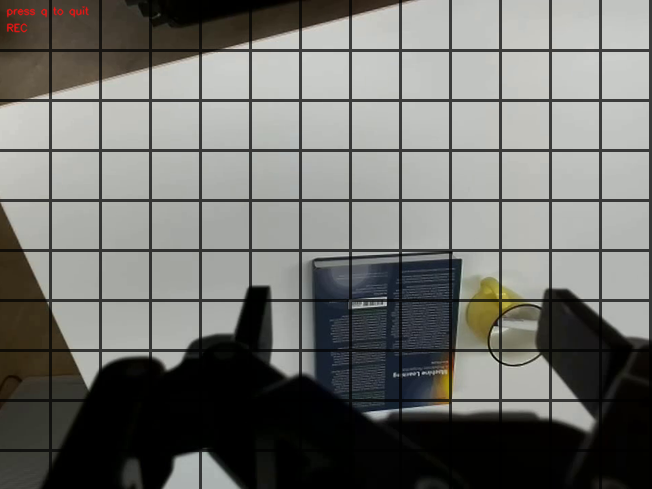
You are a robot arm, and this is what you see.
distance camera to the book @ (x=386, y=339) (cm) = 72.0
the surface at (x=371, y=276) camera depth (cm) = 68.6
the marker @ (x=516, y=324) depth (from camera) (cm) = 71.6
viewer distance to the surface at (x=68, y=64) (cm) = 125.4
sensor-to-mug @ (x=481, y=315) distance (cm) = 70.8
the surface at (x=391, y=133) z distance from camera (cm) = 67.5
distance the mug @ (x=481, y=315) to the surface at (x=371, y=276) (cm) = 16.8
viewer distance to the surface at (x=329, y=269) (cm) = 67.4
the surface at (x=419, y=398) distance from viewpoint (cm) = 75.8
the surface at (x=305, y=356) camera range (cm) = 75.8
